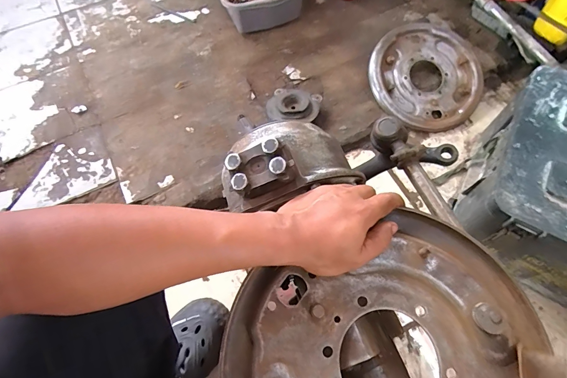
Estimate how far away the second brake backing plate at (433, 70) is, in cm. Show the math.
Edges: (367, 76), (484, 77)
Physical span ≈ 30.6 cm
Span in the image = √((484 − 367)² + (77 − 76)²) = 117 px
Focal length ≈ 330 px
Depth = focal length × physical span / span in the image = 330 × 30.6 / 117 = 86.3 cm
